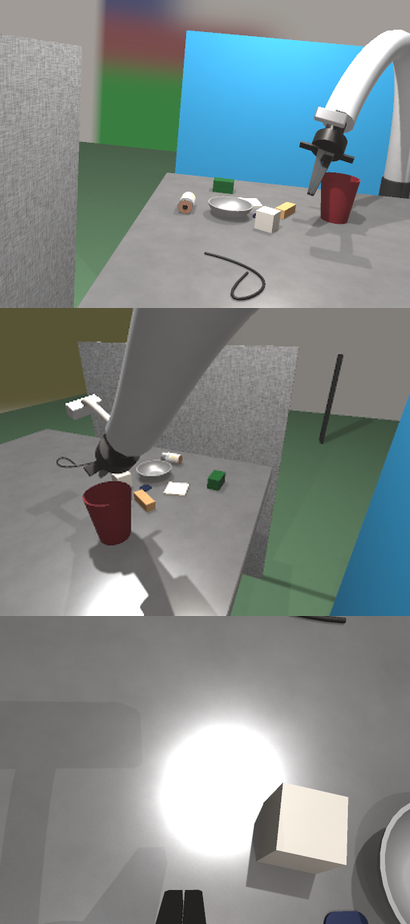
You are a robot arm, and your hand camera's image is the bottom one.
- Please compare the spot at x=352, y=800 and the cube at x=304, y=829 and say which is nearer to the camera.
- The cube at x=304, y=829.
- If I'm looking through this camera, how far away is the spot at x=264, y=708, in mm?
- Approximately 275 mm.
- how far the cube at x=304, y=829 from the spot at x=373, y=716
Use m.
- Approximately 0.136 m.
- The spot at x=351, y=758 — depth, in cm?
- Approximately 26.9 cm.
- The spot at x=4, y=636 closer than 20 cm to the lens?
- No.
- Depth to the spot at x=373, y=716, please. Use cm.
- Approximately 28.6 cm.
